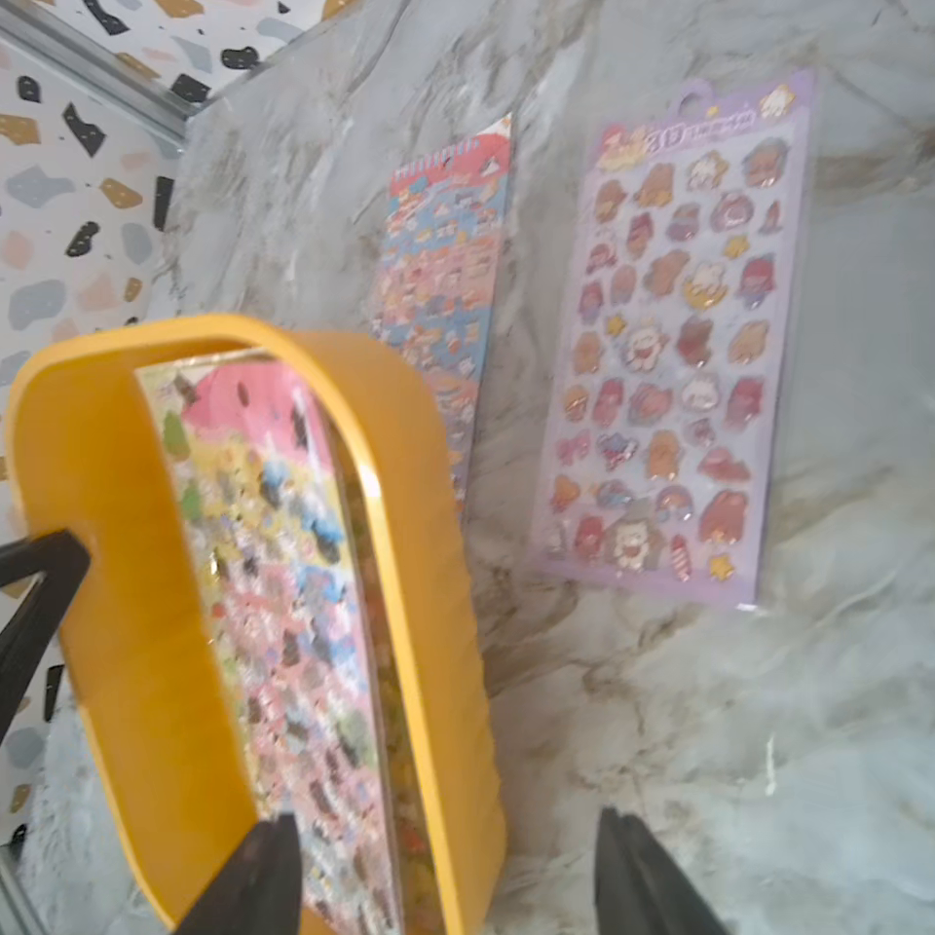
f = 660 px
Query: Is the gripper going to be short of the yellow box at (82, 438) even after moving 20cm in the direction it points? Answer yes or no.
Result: no
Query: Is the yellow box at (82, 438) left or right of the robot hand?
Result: left
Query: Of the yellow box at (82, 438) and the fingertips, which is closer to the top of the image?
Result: the yellow box at (82, 438)
